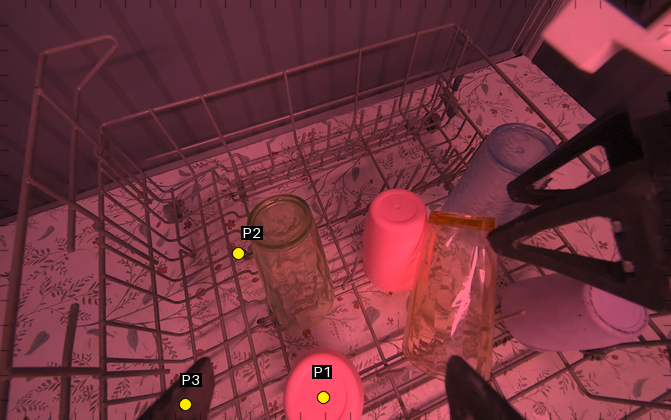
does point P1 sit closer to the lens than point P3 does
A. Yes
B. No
B
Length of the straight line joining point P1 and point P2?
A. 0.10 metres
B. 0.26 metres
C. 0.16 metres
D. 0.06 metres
B
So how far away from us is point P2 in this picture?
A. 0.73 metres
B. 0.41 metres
B
